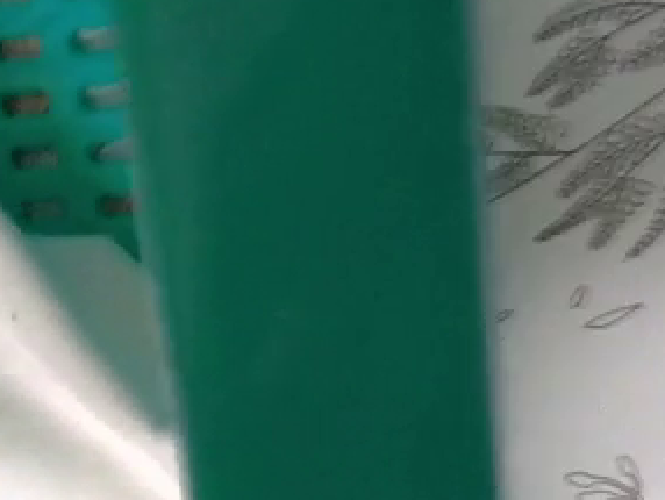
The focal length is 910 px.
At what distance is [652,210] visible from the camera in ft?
0.45

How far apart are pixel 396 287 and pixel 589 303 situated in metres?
0.10

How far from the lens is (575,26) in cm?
13.5

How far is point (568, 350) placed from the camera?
0.472 feet

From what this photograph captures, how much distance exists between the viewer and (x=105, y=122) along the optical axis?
0.16 meters

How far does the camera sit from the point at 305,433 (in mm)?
48

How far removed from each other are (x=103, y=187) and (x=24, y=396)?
3.8cm

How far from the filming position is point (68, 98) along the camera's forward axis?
6.31 inches

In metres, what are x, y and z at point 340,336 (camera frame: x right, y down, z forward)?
(0.000, 0.004, 0.047)

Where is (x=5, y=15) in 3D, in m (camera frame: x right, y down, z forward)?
(-0.055, -0.039, 0.159)

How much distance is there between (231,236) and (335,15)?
0.01m

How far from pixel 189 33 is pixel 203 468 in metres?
0.02

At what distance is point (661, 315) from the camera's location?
13.9cm

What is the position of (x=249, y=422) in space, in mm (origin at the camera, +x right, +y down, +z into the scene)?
(-4, 9, 48)

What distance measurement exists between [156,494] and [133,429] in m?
0.01

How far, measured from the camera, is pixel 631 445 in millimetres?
144

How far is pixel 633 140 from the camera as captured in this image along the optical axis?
0.444 ft
